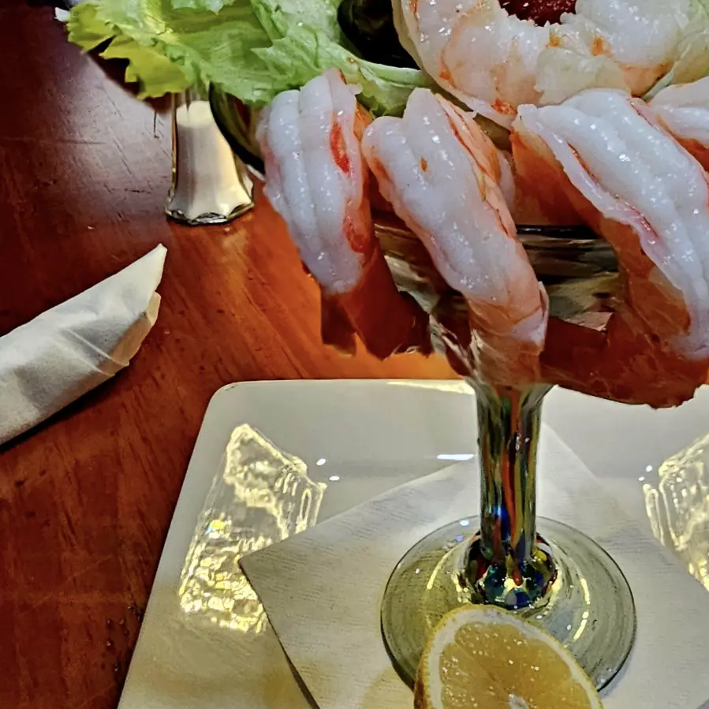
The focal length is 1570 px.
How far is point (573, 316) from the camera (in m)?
0.365
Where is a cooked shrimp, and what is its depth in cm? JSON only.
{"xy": [475, 17], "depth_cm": 36.5}
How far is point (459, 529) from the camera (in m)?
0.458
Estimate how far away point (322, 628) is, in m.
0.413
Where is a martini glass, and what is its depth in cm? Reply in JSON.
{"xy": [506, 466], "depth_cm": 42.6}
